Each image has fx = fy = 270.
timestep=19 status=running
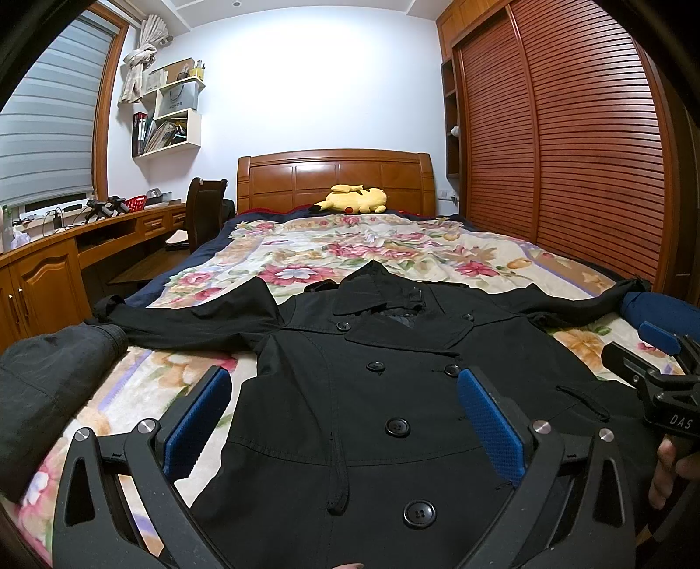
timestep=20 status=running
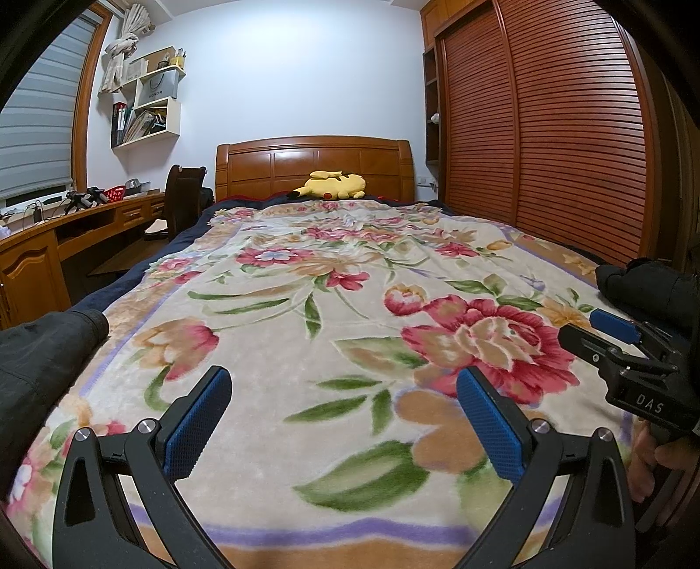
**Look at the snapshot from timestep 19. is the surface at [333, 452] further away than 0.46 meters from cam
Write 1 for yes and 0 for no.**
0

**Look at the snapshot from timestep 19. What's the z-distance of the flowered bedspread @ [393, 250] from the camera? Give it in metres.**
About 0.950 meters

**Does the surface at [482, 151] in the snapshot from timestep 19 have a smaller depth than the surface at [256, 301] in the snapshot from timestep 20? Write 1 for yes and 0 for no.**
0

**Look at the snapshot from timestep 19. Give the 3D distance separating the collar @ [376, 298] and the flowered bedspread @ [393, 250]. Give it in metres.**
About 0.491 meters

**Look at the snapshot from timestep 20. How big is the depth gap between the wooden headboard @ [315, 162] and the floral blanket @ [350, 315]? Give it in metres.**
About 1.308 meters

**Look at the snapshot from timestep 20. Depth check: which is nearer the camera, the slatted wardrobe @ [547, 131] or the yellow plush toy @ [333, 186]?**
The slatted wardrobe

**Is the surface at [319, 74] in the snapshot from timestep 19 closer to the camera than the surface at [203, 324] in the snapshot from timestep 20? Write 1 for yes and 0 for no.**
0

